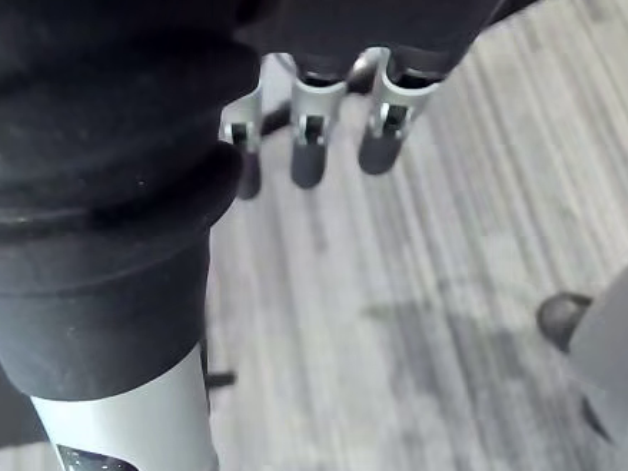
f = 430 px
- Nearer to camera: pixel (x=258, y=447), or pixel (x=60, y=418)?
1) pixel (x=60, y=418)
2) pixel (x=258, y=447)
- 1)
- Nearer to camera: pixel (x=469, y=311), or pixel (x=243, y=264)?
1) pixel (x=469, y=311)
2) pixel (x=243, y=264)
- 1)
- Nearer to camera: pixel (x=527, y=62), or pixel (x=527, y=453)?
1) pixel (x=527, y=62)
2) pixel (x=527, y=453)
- 2)
